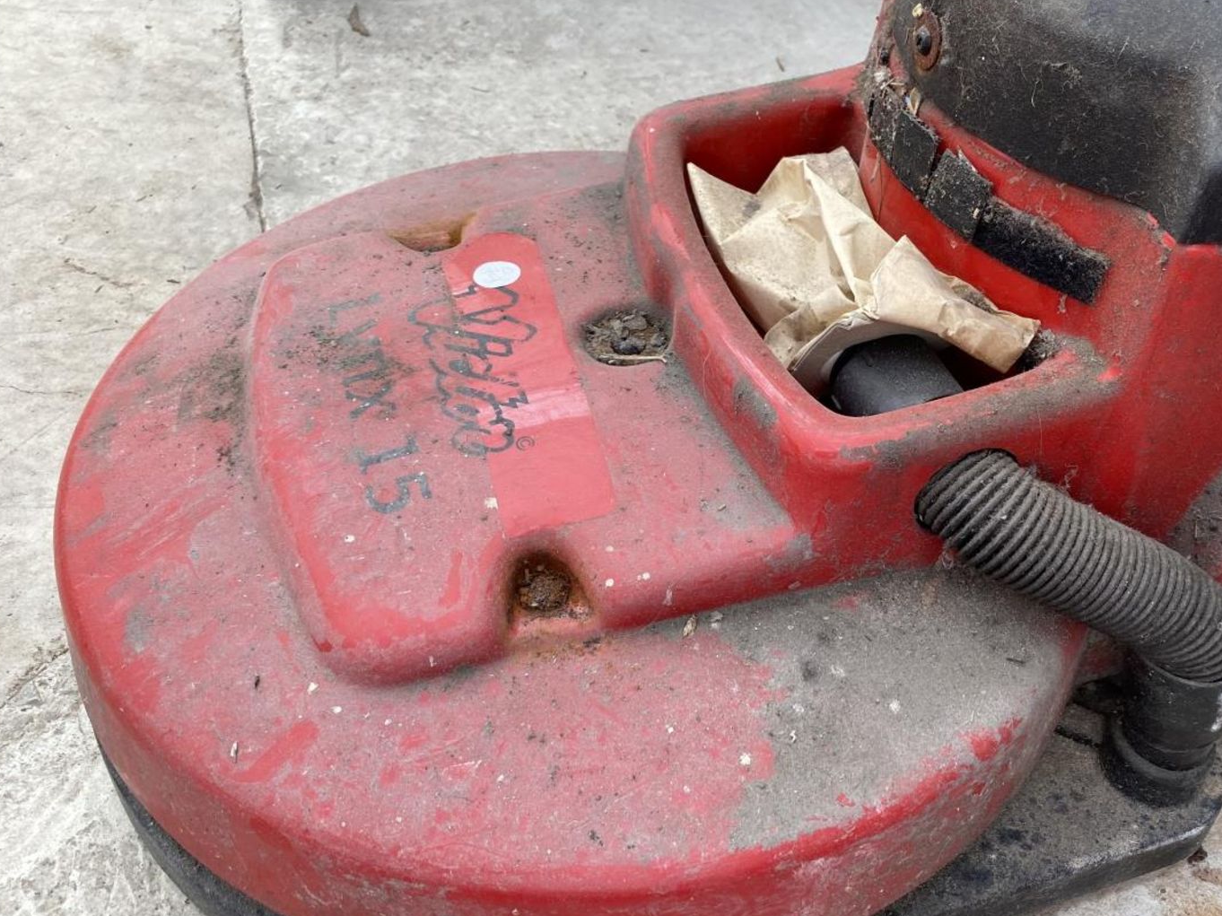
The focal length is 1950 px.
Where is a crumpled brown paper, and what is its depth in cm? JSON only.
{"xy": [838, 272], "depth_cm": 103.8}
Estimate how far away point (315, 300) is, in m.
1.05
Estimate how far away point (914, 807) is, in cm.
92.3
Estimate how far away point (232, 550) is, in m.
0.95
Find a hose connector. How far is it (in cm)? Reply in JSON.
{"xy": [1110, 603], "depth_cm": 95.3}
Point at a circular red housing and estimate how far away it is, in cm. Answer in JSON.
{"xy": [505, 609], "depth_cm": 92.7}
